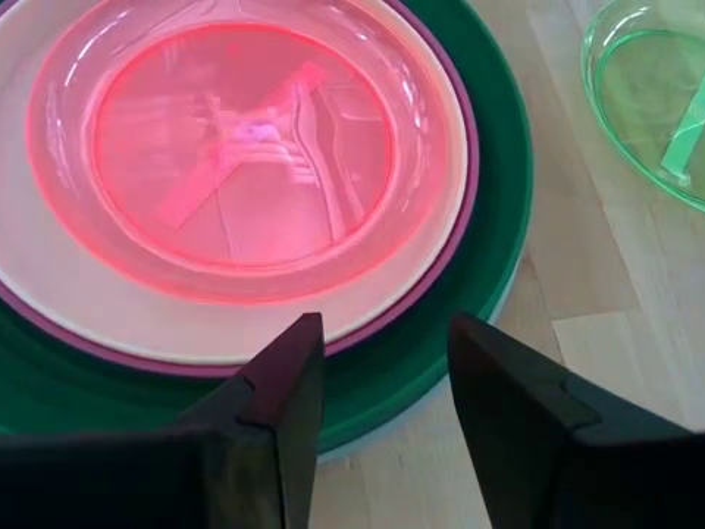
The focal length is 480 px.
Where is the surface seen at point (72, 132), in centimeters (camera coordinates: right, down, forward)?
(-10.0, -4.7, 16.5)

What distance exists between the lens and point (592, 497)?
2.08 inches

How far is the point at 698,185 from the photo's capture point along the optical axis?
255mm

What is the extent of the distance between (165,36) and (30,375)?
136 mm

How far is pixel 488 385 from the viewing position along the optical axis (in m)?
0.082

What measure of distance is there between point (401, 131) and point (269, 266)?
0.077m

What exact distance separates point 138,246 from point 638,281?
0.216 metres

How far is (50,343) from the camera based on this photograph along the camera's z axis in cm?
14.3

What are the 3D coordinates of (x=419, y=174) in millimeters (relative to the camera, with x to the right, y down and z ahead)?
(25, -34, 182)

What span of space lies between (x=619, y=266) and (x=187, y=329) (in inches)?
7.70

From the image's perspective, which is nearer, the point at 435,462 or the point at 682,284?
the point at 435,462

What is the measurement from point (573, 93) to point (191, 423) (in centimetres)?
27.4

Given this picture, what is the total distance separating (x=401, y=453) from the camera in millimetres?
178

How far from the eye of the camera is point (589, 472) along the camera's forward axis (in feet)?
0.175

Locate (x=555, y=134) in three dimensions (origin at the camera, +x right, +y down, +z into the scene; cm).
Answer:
(10.6, -6.8, 25.2)

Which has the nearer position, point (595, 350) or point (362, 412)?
point (362, 412)

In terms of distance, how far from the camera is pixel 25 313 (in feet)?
0.443

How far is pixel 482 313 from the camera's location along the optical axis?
0.168 meters

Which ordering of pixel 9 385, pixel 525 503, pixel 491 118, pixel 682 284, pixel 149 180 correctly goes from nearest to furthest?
pixel 525 503 → pixel 9 385 → pixel 149 180 → pixel 491 118 → pixel 682 284

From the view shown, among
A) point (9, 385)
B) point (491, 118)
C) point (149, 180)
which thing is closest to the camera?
point (9, 385)

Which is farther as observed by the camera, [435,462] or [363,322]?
[435,462]

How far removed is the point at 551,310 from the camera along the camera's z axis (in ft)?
0.694
